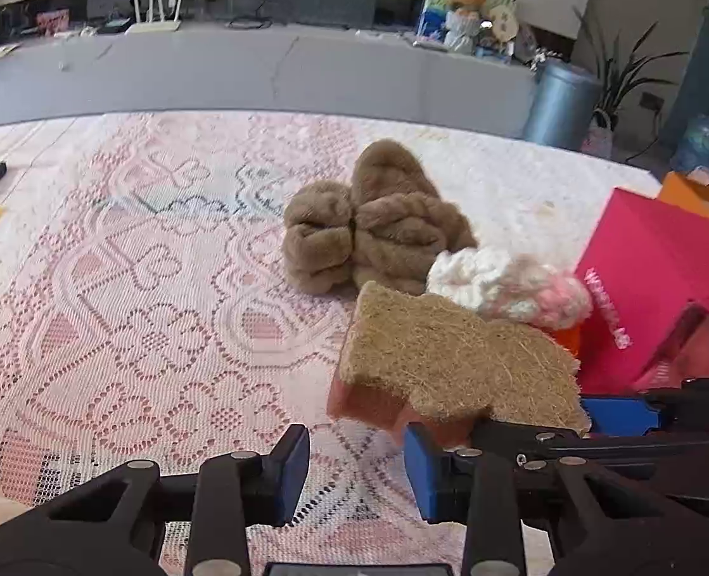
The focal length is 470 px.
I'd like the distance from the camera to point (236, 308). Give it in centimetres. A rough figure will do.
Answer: 30 centimetres
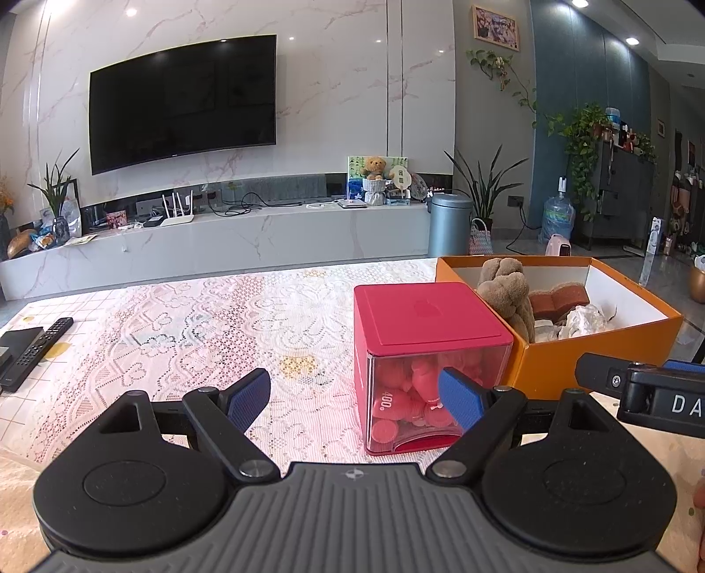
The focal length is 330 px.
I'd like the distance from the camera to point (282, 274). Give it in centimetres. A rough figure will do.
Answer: 65 centimetres
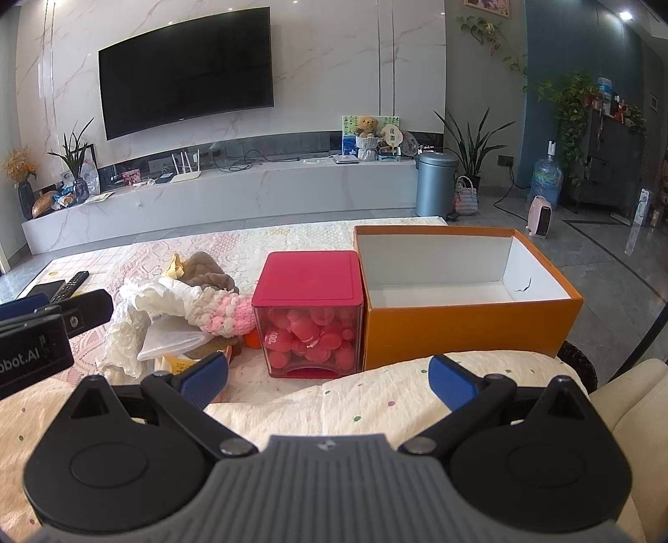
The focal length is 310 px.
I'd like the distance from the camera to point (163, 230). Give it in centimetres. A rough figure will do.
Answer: 183 centimetres
